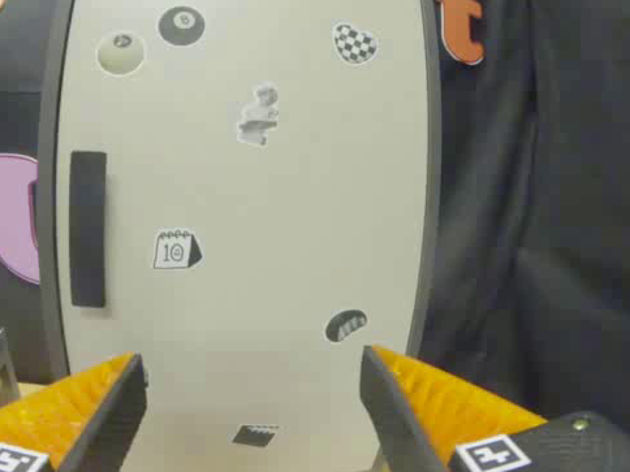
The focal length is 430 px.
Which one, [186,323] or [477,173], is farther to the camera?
[477,173]

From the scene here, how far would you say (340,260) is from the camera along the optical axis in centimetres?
40.6

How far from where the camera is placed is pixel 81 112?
31.1 centimetres

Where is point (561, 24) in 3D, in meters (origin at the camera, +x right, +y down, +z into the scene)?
(0.795, -0.701, 0.996)

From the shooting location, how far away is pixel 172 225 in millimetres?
354

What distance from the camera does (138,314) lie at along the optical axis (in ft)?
1.182

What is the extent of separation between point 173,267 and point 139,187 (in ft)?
0.281

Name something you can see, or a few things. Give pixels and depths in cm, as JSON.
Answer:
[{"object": "matt dark handle", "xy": [87, 228], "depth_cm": 32.5}, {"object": "cabinet door", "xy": [247, 187], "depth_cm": 36.7}]

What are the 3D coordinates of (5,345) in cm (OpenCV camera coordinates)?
(-53.0, 24.3, 58.8)

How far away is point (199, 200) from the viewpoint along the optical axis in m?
0.356

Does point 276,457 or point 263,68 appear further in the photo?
point 276,457

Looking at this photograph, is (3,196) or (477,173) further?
(477,173)

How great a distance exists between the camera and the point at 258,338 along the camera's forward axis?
15.68 inches

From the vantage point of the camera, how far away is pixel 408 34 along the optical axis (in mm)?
389

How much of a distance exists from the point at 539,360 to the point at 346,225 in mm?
1070

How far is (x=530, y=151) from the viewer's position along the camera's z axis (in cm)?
112.2

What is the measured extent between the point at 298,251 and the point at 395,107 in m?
0.185

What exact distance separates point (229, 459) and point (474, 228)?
2.890 feet
